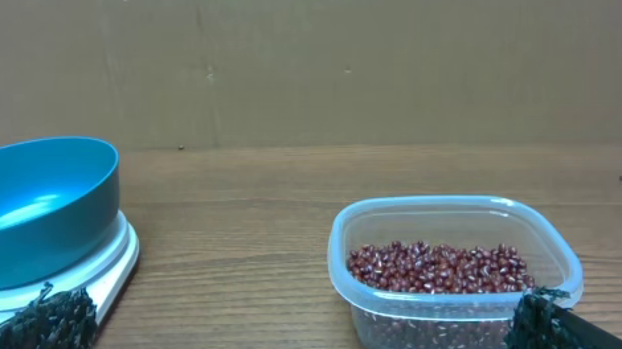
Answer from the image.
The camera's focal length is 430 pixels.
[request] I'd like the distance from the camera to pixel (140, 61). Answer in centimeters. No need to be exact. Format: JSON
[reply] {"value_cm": 59}
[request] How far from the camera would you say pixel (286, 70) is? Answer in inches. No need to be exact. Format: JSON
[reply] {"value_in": 23}
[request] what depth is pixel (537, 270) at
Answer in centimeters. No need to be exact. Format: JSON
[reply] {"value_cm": 31}
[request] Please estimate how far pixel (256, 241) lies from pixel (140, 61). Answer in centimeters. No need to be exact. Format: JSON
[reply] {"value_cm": 33}
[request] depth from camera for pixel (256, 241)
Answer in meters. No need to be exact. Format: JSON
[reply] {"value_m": 0.43}
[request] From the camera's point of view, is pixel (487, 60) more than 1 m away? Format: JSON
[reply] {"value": false}
